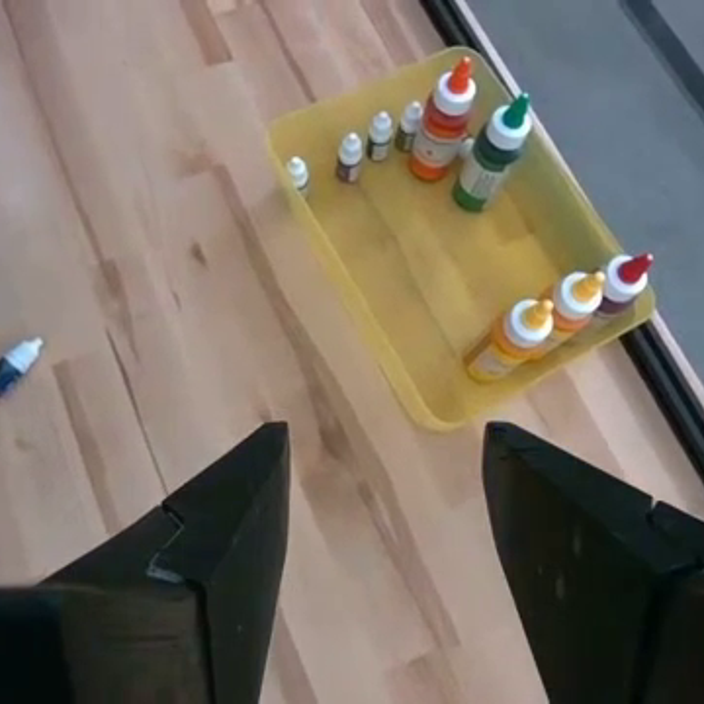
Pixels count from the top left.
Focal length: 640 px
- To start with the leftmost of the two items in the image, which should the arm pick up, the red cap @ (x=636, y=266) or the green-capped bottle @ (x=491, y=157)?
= the green-capped bottle
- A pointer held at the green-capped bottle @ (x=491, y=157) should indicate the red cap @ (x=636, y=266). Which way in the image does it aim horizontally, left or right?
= right
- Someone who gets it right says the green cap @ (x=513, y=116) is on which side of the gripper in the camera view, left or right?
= right
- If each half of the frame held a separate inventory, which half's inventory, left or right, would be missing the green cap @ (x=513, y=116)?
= left
